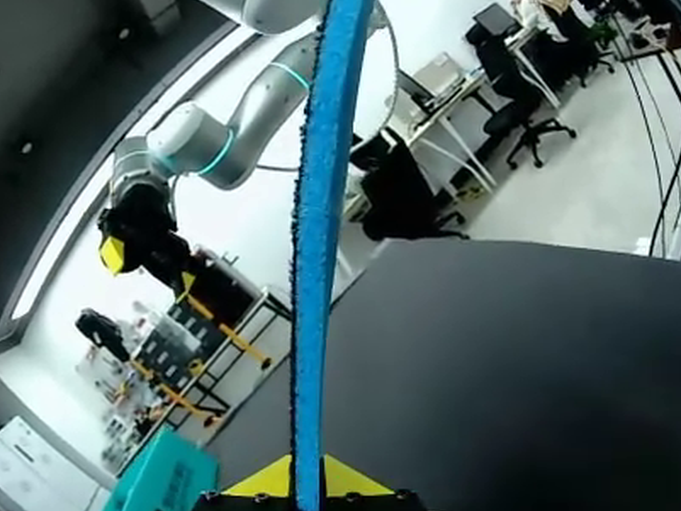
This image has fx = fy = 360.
Input: Which is closer to where the photo was taken from, the surface at (x=199, y=474) or the surface at (x=58, y=99)? Answer in JSON.
Output: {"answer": "surface at (x=199, y=474)"}
Input: From where this photo was taken, how far away is the surface at (x=483, y=63)? Give it in m. Answer in JSON.
Output: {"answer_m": 2.57}
Input: Which is the more distant of the surface at (x=432, y=408) and the surface at (x=29, y=245)? Answer in JSON.
Output: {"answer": "surface at (x=29, y=245)"}
Input: Tell me the distance from the viewpoint to the surface at (x=104, y=202). Give it in m. Answer in JSON.
Output: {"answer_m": 2.84}
Input: Estimate how far from the lens the surface at (x=175, y=401) is. Give it in m. Answer in JSON.
Output: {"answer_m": 2.56}
